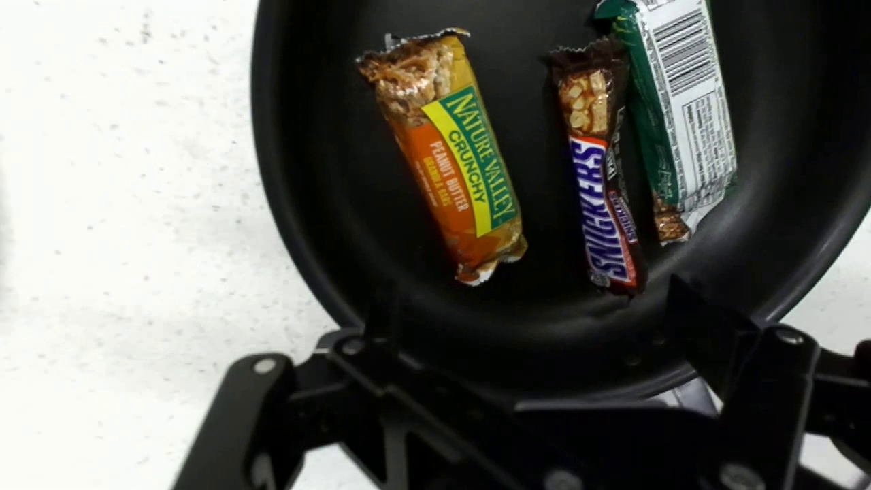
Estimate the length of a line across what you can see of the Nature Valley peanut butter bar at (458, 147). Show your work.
Actual size ~ 11.9 cm
Edge pixels: (407, 38), (512, 261)
Size in the image = sqrt((512 - 407)**2 + (261 - 38)**2) = 246 px
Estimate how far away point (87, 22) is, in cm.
20.6
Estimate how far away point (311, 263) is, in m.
0.20
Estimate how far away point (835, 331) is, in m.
0.34
